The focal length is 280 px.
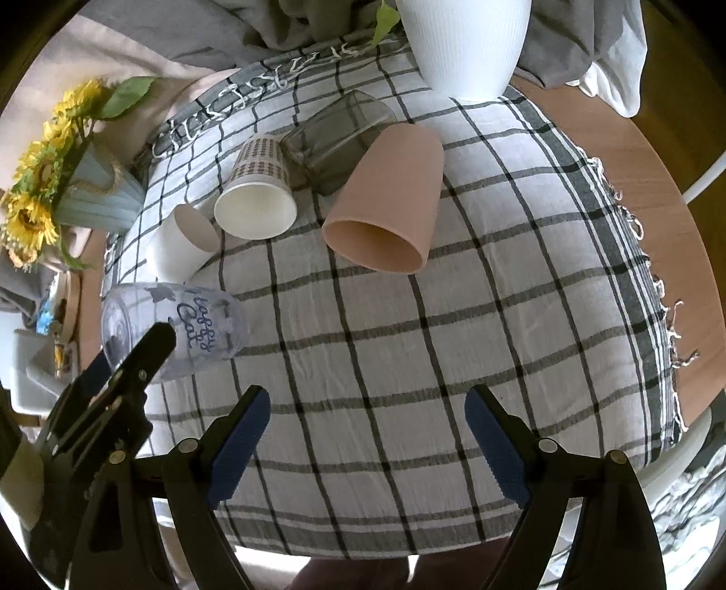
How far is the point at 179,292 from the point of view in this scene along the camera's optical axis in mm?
157

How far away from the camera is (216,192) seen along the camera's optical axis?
0.945 feet

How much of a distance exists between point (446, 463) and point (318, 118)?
309 mm

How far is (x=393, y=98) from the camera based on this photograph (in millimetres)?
258

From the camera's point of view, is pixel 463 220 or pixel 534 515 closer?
pixel 534 515

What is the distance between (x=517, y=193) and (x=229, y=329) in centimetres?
27.0

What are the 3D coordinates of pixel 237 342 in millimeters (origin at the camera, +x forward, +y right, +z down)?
(215, -109, 26)

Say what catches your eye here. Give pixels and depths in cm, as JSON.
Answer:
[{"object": "checked cloth", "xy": [409, 345], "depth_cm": 20.7}]

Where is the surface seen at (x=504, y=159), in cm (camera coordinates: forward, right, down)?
(21.6, 13.2, -14.7)

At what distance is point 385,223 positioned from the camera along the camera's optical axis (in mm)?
153

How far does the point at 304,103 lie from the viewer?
28.8 centimetres

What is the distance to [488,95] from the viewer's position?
0.744ft

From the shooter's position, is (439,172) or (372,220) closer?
(372,220)

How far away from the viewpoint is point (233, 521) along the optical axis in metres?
0.208

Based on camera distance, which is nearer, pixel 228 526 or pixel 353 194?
pixel 353 194

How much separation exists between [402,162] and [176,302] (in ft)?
0.574

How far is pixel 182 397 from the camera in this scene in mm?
245

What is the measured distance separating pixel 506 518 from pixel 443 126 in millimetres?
372
